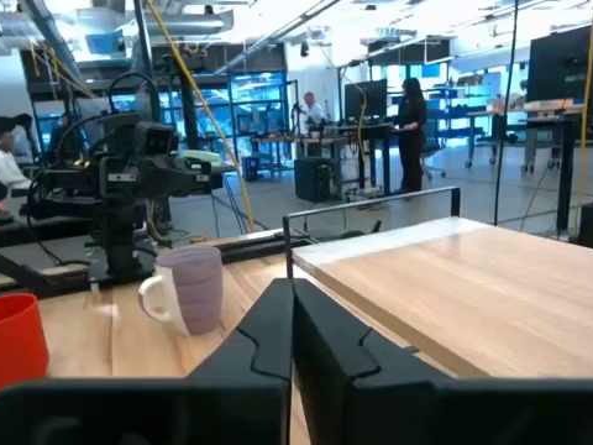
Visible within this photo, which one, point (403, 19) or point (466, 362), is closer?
point (466, 362)

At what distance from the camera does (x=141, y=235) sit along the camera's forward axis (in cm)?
78.4

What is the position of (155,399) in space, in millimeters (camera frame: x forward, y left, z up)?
(34, 12, -15)

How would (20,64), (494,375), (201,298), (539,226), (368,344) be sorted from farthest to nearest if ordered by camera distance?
1. (20,64)
2. (539,226)
3. (201,298)
4. (494,375)
5. (368,344)

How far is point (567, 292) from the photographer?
10.29 inches

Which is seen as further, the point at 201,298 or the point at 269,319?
the point at 201,298

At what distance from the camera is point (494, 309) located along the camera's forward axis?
24.4cm

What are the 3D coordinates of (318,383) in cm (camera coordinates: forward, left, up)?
(7.5, -0.4, -3.0)

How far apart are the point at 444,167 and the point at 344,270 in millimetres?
5770

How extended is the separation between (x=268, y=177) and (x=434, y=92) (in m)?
2.558

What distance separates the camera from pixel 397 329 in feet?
0.780

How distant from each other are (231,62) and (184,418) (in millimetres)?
5767

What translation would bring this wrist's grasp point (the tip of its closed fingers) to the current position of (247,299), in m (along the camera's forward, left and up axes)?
(0.512, 0.077, -0.101)

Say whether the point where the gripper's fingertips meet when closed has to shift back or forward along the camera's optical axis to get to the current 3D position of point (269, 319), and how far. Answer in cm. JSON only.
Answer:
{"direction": "back", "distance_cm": 3.1}

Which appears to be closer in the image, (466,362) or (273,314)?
(273,314)

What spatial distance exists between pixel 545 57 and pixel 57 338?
128.75 inches

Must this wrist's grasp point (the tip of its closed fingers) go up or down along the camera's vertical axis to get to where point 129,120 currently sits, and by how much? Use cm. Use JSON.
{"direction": "up", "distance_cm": 18.3}

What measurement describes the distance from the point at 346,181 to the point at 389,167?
574 mm

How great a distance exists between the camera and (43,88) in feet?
16.117

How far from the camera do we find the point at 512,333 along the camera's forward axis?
0.218 metres

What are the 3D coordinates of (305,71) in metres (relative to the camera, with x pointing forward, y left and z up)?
(5.585, -0.111, 2.092)

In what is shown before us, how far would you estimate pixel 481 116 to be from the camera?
17.753 ft

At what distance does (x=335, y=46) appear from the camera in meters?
5.481

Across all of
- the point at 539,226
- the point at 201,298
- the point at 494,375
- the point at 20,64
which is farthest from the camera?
the point at 20,64

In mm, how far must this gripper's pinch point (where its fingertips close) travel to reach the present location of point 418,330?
140

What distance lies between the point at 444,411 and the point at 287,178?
6115mm

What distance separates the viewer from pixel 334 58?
18.058 ft
